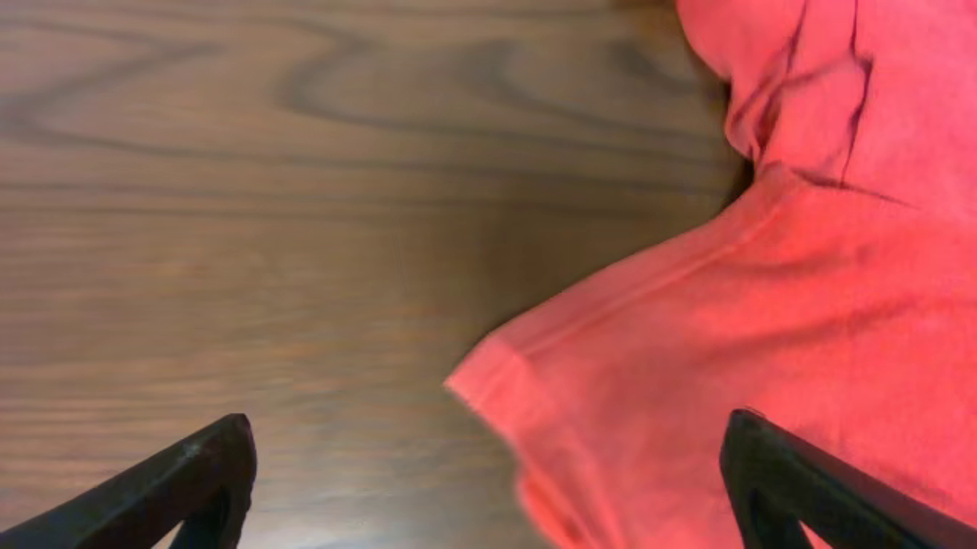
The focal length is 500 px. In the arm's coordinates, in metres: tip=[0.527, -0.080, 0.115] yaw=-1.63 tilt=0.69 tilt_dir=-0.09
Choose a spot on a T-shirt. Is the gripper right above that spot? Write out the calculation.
T-shirt: pixel (791, 314)
Spot straight below the gripper: (477, 428)
Error right in the picture: about 0.129 m
Error up in the picture: about 0.047 m
Picture right, in the arm's axes = (cos(yaw), sin(yaw)) = (cos(-1.63), sin(-1.63)) = (-0.059, -0.998)
Picture up, in the arm's axes = (-sin(yaw), cos(yaw)) = (0.998, -0.059)
Move = error right * picture right + error up * picture up = 0.129 * (-0.059, -0.998) + 0.047 * (0.998, -0.059) = (0.039, -0.132) m
Target = tip + move = (0.527, -0.080) + (0.039, -0.132) = (0.566, -0.212) m
Length of the move = sqrt(0.039^2 + (-0.132)^2) = 0.138 m
Lined up (within 0.02 m)? 0.138 >= 0.02, so no
